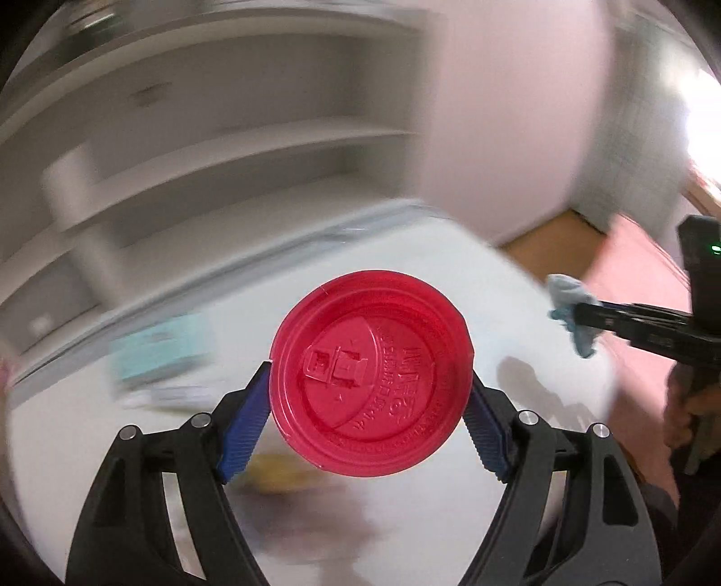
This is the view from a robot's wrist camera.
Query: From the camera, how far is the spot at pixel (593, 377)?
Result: 0.230 m
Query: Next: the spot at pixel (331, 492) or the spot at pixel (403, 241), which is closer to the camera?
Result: The spot at pixel (331, 492)
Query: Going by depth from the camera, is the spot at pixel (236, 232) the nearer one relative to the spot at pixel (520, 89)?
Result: Yep
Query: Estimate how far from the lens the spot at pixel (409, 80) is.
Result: 0.325 m
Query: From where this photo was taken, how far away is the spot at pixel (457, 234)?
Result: 0.395 m
